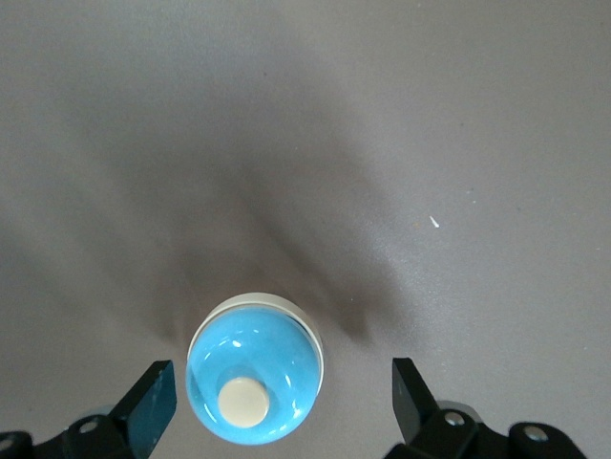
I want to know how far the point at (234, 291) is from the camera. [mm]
174 millimetres
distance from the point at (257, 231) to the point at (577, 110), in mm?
154 millimetres
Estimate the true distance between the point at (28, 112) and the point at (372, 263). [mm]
173 millimetres
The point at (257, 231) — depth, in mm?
171 millimetres
